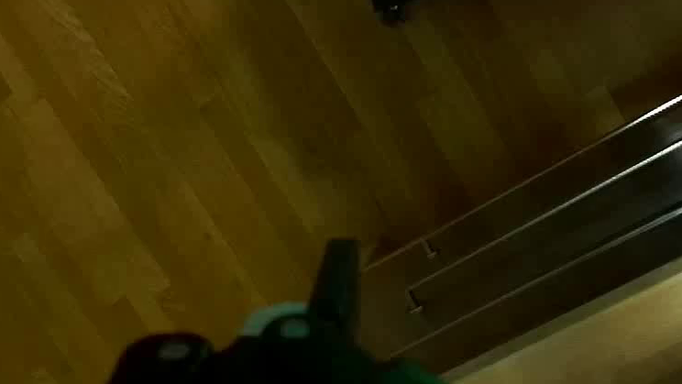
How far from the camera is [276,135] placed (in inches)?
58.00

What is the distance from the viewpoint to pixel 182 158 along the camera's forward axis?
153.5 centimetres

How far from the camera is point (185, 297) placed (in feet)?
5.276

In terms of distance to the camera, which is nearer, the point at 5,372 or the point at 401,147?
the point at 401,147

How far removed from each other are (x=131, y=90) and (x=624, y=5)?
41.33 inches

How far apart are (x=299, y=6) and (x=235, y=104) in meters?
0.253

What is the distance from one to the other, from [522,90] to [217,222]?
2.393ft

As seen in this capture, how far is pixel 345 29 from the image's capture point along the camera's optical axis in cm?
139.0

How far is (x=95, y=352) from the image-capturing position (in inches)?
66.83

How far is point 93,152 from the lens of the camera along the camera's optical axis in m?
1.583

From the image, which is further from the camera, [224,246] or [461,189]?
[224,246]

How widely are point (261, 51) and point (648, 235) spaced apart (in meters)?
1.037

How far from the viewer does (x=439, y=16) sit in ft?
4.396

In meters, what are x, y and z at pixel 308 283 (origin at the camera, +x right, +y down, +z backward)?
(-0.071, 0.206, -1.529)

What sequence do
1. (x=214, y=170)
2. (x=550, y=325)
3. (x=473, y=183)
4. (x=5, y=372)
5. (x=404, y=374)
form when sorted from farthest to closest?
1. (x=5, y=372)
2. (x=214, y=170)
3. (x=473, y=183)
4. (x=550, y=325)
5. (x=404, y=374)

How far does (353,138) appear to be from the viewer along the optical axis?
4.706 feet

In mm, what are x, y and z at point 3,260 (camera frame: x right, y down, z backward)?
(-800, 164, -1699)

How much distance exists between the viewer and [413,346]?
0.652 meters

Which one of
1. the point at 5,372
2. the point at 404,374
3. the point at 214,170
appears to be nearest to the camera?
the point at 404,374

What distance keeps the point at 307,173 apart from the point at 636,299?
1.066 m

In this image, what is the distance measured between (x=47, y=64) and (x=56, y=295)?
1.789 ft

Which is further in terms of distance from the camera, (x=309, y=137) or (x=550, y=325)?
(x=309, y=137)

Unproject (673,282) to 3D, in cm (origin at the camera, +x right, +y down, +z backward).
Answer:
(22.9, 6.3, -44.4)
